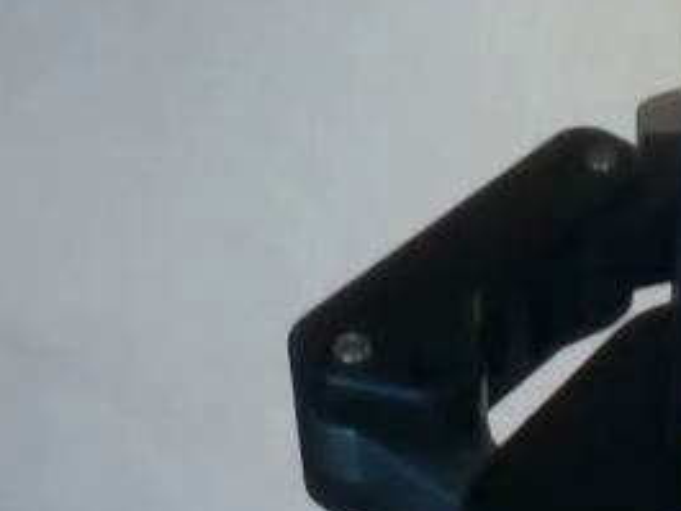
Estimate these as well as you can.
The depth of pixel (391,191) is 571mm.
Between pixel (206,119) and pixel (281,468), the greater distance from the camera belongs to pixel (281,468).
Weighing pixel (219,276) against pixel (517,106) for camera distance, the nearer is pixel (517,106).
The estimated depth of pixel (106,322) from the camera is 645mm.
Pixel (68,132) has a depth from the camera of 566mm.
In the real scene, pixel (219,276) and pixel (206,119) are separated by 84mm, point to point.
